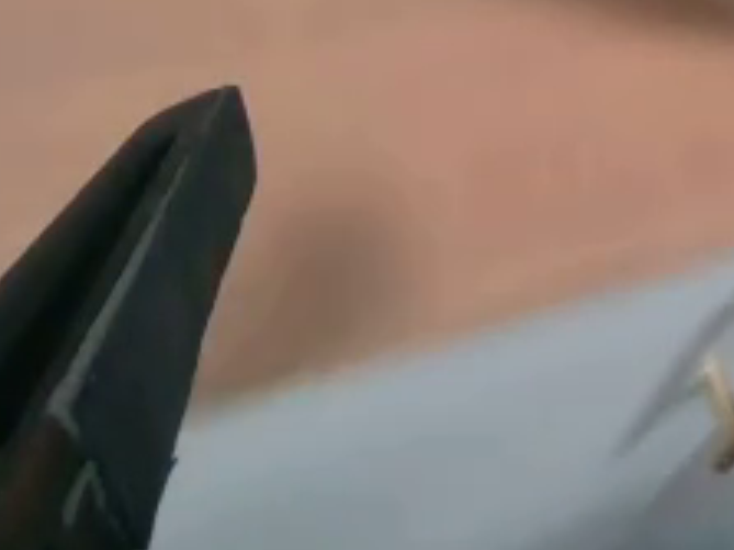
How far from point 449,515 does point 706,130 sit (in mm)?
275

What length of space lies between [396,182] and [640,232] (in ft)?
0.186

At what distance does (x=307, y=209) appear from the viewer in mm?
237

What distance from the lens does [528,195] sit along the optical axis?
0.243 metres

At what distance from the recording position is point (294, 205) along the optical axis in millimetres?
237

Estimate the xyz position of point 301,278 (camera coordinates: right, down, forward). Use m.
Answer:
(-0.012, 0.000, 0.228)

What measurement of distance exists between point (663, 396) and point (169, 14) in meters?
0.273

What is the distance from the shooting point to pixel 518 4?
27.4 cm

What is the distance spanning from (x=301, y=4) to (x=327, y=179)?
53 mm

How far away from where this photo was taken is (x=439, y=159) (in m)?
0.246

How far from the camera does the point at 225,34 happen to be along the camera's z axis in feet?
0.852

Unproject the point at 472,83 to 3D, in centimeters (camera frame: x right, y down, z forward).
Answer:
(2.6, -4.6, 25.8)

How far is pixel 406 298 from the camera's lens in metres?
0.229

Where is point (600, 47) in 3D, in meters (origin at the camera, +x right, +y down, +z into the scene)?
(0.060, -0.059, 0.269)

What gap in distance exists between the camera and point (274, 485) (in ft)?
1.148

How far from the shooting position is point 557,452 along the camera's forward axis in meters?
0.452
